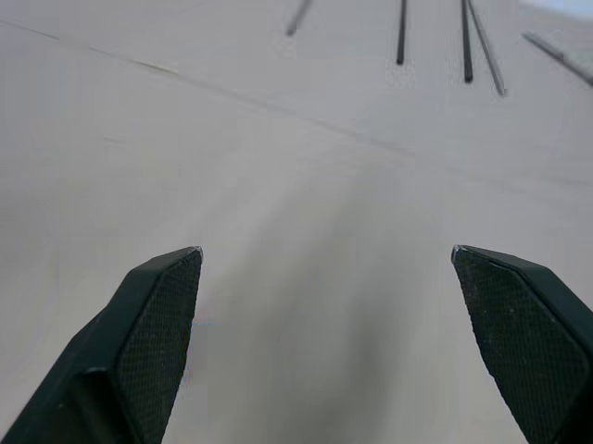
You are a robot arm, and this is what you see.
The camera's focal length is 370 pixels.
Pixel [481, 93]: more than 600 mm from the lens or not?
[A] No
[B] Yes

A

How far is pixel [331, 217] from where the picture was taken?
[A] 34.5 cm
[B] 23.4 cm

B

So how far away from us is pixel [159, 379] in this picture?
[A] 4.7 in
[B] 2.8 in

B

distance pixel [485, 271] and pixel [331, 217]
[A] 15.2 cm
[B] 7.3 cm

A

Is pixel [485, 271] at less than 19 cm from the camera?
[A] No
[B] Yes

B

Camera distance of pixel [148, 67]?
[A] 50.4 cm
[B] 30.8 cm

B

